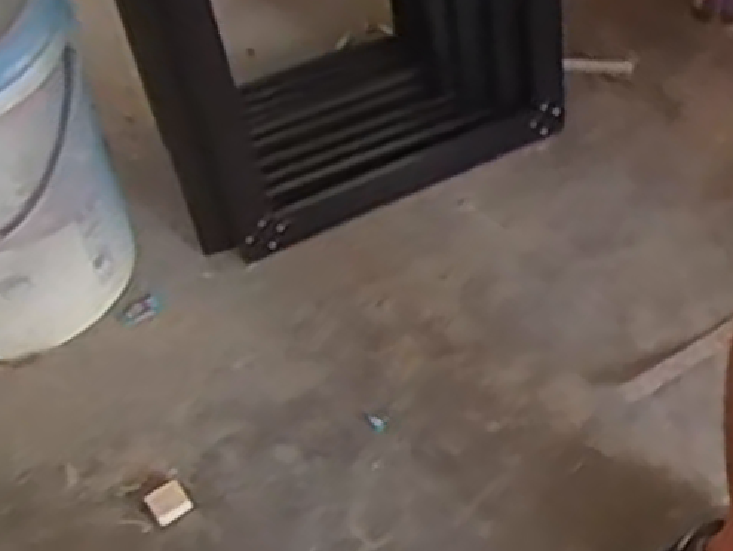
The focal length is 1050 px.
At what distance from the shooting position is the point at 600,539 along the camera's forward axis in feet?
3.310

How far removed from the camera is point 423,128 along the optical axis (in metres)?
1.351

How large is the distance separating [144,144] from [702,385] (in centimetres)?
89.0

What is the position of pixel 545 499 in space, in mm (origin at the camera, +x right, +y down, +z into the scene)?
(181, 227, 1040)

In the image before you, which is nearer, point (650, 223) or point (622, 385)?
point (622, 385)

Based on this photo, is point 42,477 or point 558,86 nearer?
point 42,477

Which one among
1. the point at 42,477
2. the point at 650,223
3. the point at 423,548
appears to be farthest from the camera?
the point at 650,223

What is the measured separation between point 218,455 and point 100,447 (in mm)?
124

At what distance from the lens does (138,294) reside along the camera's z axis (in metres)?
1.267

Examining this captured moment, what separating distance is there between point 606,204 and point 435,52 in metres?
0.292

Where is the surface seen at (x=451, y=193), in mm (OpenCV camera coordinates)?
(110, -103, 1343)

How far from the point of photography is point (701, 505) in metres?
1.013

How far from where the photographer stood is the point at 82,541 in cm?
107.1

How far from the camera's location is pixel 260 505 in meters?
1.068

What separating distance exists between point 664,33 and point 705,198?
0.358m

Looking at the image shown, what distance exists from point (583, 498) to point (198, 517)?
38.9 cm

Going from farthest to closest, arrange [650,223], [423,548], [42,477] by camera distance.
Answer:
[650,223]
[42,477]
[423,548]

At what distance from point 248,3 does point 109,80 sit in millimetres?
249

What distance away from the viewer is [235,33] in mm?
1562

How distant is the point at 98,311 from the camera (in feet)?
4.094

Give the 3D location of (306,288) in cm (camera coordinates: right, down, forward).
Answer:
(-6.8, 1.7, 124.7)

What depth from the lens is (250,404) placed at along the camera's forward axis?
1160 mm
